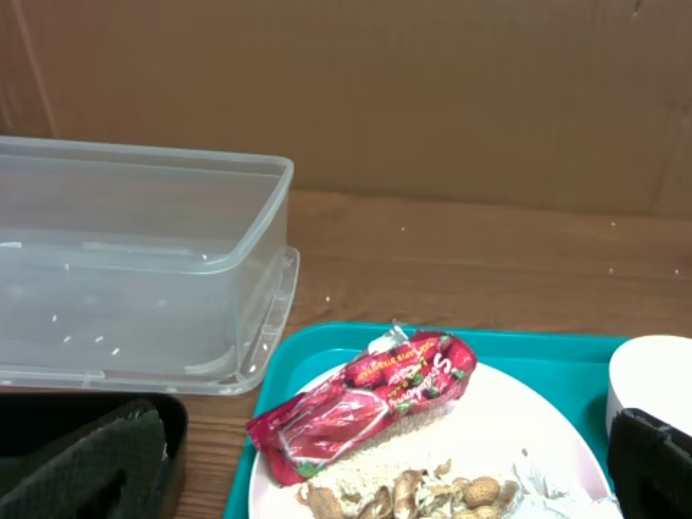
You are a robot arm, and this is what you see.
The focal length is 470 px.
<question>Please tell me the depth of the point at (x=451, y=110) as seen from the camera. (Unit: millimeters)</question>
<answer>554 mm.</answer>
<question>Now determine: the point at (x=264, y=97) or the point at (x=397, y=486), which is farther from the camera?</question>
<answer>The point at (x=264, y=97).</answer>
<question>Give me the range from the camera to the point at (x=400, y=348). (Unit: millimeters)</question>
<answer>296 mm.</answer>
<question>Is the point at (x=169, y=26) more distant from the camera than 200 mm?</question>
<answer>Yes.</answer>
<question>Is the gap between the camera and the point at (x=413, y=67) smaller than 900 mm?</question>
<answer>Yes.</answer>
<question>Is the point at (x=306, y=231) less than 1000 mm away from where the picture was taken?</question>
<answer>Yes.</answer>
